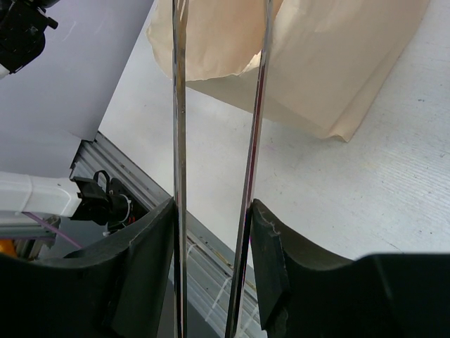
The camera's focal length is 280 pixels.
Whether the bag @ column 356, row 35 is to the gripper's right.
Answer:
yes
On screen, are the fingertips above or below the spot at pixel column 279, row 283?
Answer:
above
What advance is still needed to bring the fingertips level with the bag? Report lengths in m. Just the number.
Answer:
0.211
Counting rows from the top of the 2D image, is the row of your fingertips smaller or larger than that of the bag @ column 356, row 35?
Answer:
larger
